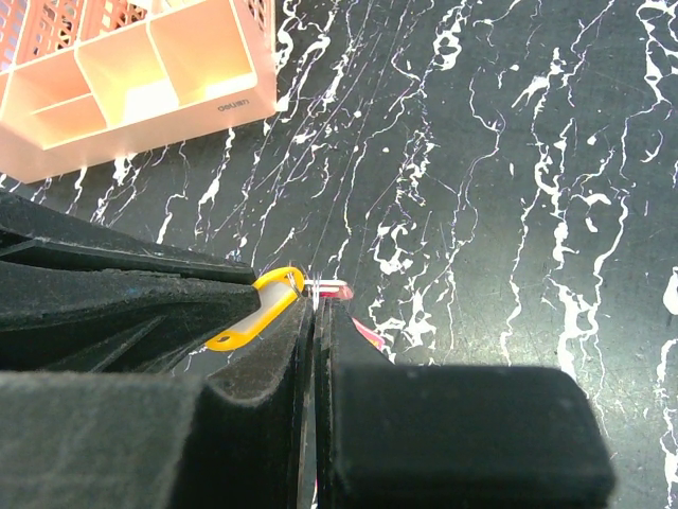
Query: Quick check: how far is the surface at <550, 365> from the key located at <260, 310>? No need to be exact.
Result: ~21cm
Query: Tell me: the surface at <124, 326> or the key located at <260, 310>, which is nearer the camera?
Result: the surface at <124, 326>
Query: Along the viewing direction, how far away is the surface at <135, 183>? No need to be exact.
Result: ~43cm
